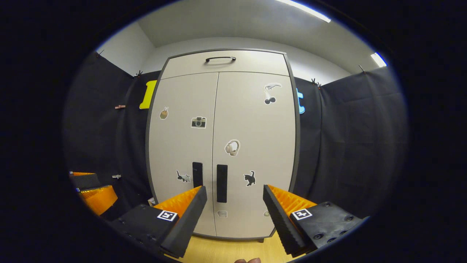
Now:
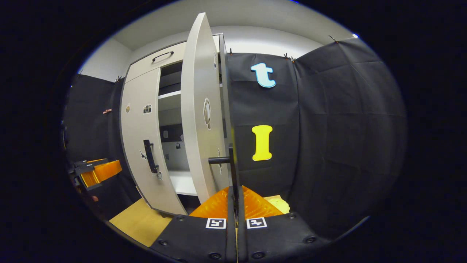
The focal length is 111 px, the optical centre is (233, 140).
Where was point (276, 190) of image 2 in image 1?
hidden
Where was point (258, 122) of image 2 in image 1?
hidden
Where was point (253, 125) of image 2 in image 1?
hidden
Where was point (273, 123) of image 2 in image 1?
hidden
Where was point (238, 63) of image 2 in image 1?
hidden
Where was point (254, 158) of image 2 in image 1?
hidden
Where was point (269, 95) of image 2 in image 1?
hidden
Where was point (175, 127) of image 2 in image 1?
hidden
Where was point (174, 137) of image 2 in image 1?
hidden
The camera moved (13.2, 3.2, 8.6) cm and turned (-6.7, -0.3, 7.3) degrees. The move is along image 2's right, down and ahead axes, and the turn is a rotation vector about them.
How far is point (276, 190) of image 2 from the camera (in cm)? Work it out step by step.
In image 1: hidden, so can't triangulate
Estimated depth ≈ 74.4 cm
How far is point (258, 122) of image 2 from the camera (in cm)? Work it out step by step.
In image 1: hidden, so can't triangulate
Estimated depth ≈ 64.8 cm
